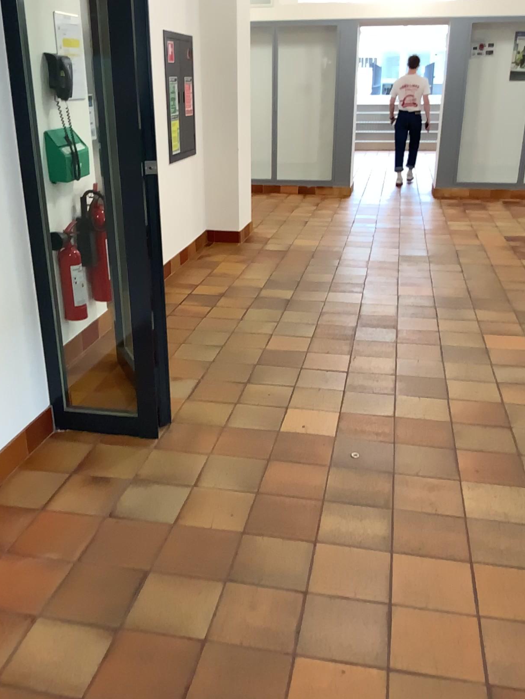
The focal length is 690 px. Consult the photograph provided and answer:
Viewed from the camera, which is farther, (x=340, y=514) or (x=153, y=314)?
(x=153, y=314)

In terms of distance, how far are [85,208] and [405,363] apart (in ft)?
6.32

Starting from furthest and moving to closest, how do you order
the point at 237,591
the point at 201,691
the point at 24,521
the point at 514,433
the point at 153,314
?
the point at 153,314, the point at 514,433, the point at 24,521, the point at 237,591, the point at 201,691

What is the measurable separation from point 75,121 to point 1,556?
7.49 feet

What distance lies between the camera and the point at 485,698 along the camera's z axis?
1.74 meters

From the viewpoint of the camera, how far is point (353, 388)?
346 centimetres

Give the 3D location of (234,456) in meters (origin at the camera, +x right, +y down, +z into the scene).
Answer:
(-0.12, 0.44, 2.84)

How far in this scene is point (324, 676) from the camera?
1803 mm

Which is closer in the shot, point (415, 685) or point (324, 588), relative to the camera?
point (415, 685)

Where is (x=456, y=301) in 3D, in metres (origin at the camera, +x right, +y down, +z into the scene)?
(1.34, -0.33, 4.74)

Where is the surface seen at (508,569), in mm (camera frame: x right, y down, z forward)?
(778, 697, 2189)

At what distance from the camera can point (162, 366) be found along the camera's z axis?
3.47 meters

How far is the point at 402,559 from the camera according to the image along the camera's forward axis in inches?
88.1

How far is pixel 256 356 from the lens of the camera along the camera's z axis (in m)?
3.86

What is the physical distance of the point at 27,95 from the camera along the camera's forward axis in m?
2.61

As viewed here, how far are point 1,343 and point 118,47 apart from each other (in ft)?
3.86

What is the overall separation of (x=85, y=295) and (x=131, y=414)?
97 cm

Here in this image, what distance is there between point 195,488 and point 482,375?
1.76 metres

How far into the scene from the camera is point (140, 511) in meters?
2.48

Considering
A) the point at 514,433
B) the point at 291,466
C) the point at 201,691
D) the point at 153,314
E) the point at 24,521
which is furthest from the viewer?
the point at 153,314

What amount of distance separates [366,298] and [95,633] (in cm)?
331

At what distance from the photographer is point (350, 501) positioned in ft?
8.36
